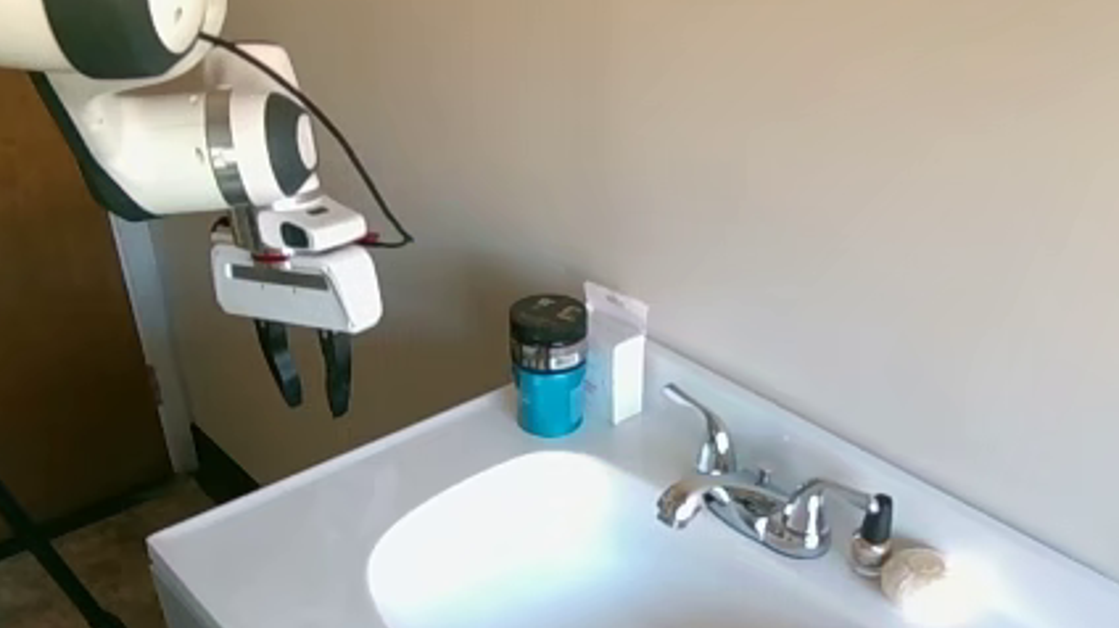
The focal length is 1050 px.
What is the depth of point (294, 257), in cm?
95.3
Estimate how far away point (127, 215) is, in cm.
85.6
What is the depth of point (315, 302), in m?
0.98
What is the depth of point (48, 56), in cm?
47.4
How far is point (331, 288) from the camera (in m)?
0.96
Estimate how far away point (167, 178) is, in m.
0.83
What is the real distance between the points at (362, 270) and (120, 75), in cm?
47.7
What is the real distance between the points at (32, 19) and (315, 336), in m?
0.56
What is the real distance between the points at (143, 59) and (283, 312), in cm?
54.5
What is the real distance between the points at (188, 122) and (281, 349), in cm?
27.2
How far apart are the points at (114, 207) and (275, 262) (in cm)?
15.7
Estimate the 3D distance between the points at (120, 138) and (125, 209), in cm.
6.2
